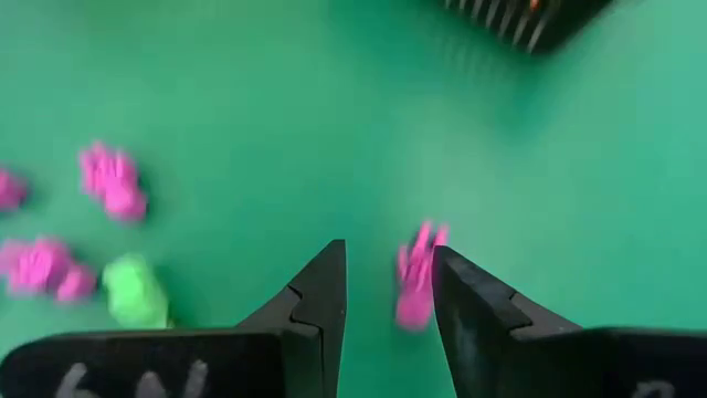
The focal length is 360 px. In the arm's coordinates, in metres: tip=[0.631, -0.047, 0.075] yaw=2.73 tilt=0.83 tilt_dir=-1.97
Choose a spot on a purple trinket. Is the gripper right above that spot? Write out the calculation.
Purple trinket: at (417, 278)
Where the gripper would land: (386, 285)
Offset right in the picture ≈ 0.011 m
Offset up in the picture ≈ 0.003 m
Picture right, in the arm's axes = (cos(yaw), sin(yaw)) = (cos(2.73), sin(2.73)) = (-0.916, 0.400)
Picture up, in the arm's axes = (-sin(yaw), cos(yaw)) = (-0.400, -0.916)
Move = offset right × picture right + offset up × picture up = 0.011 × (-0.916, 0.400) + 0.003 × (-0.400, -0.916) = (-0.011, 0.002) m
New position = tip + move = (0.631, -0.047) + (-0.011, 0.002) = (0.620, -0.045) m
Length of the move = √((-0.011)² + 0.002²) = 0.011 m
Lined up (within 0.02 m)? 0.011 < 0.02, so yes
